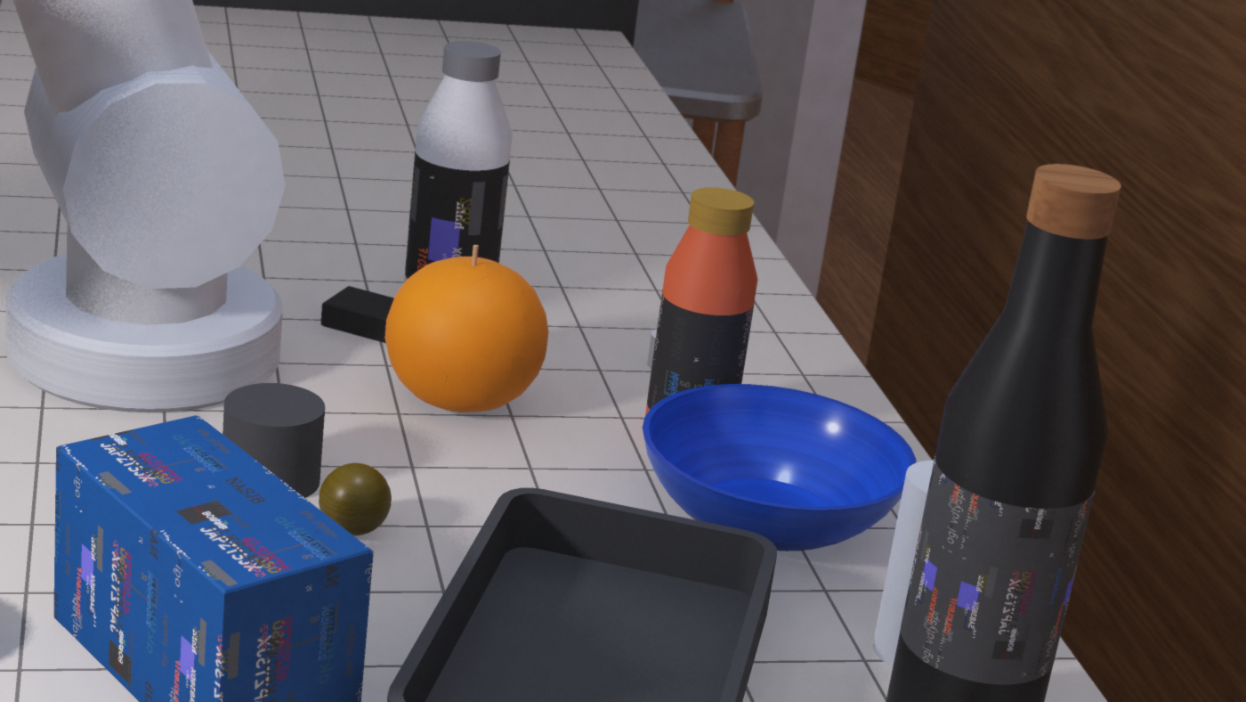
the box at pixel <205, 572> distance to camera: 72.9 centimetres
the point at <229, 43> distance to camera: 157.2 centimetres
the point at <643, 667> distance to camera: 84.4 centimetres
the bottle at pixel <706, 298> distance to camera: 99.9 centimetres
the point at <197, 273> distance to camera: 99.1 centimetres
